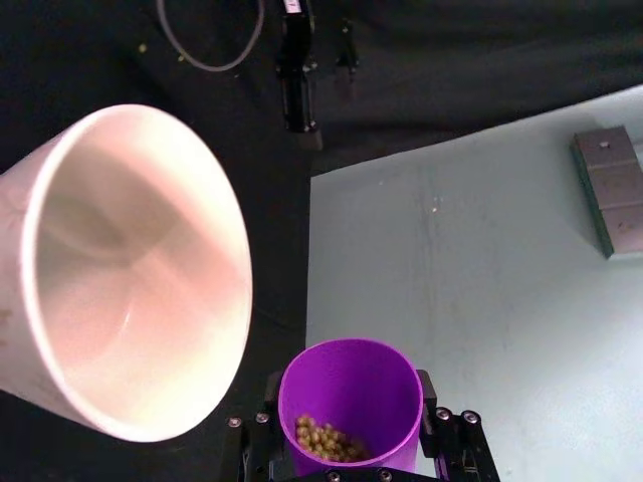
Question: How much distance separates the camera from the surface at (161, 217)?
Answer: About 0.220 metres.

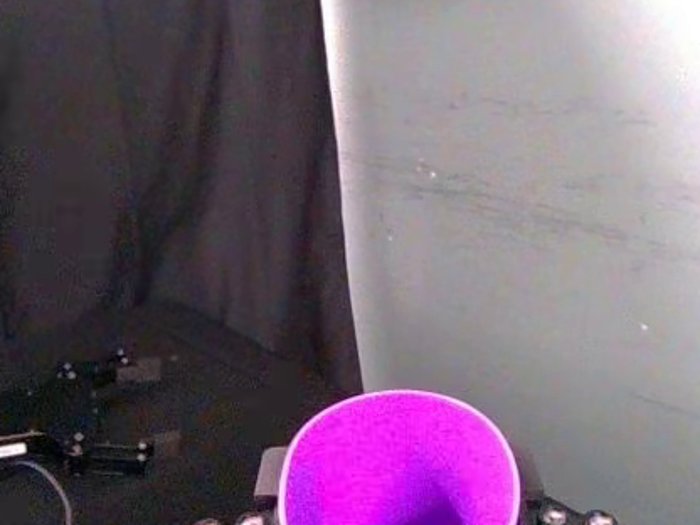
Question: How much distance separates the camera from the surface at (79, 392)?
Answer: About 0.485 metres.

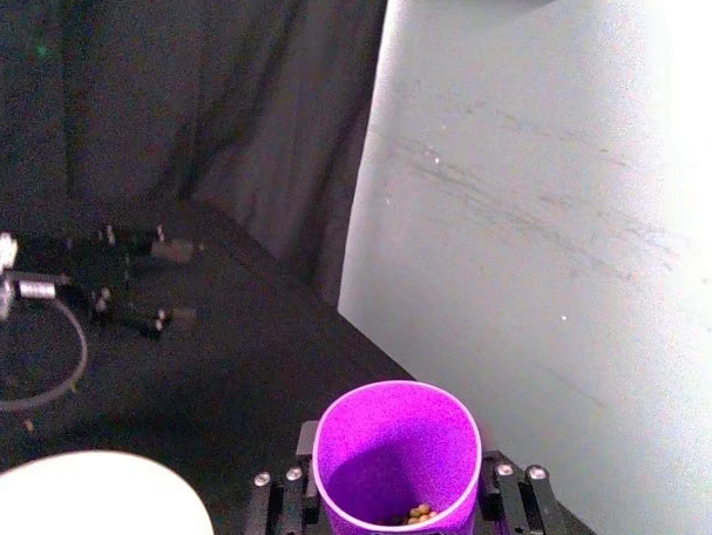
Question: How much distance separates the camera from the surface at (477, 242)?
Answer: About 0.774 metres.

